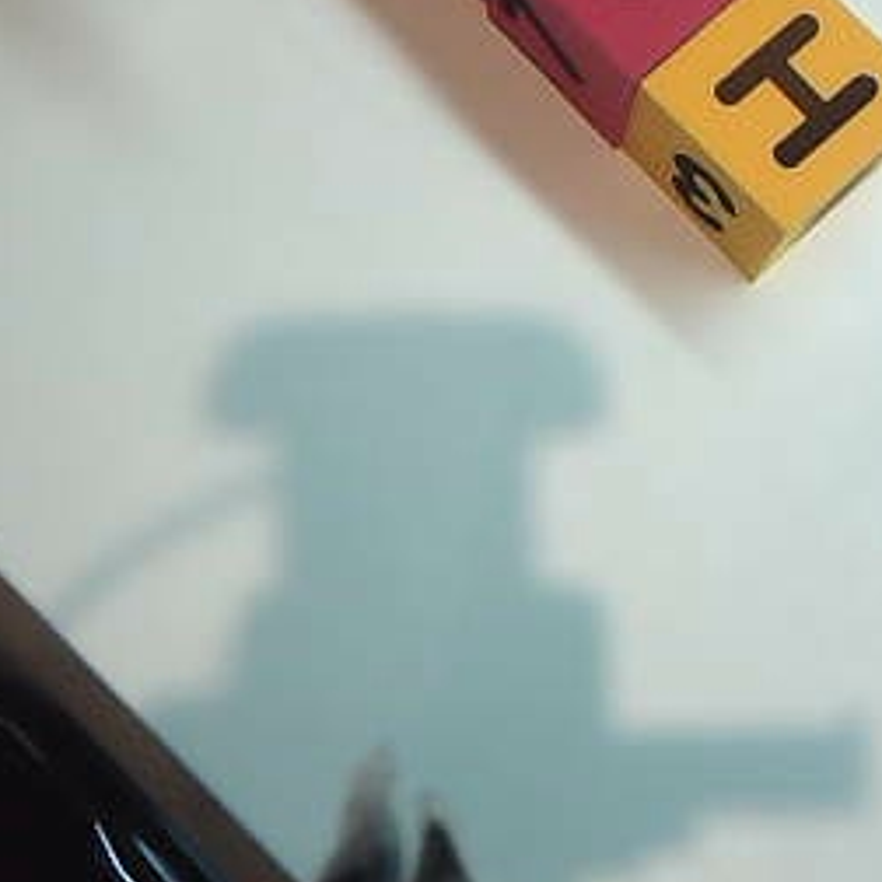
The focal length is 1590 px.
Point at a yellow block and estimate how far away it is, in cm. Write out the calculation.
Location: (782, 103)
Edge pixels: (680, 203), (861, 22)
Size in the image = √((861 − 680)² + (203 − 22)²) = 256 px
Actual size ≈ 6.1 cm
Depth = focal length × actual size ÷ size in the image = 1590 × 6.1 ÷ 256 = 37.9 cm
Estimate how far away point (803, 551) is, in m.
0.391
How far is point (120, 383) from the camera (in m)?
0.394
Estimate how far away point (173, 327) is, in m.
0.398
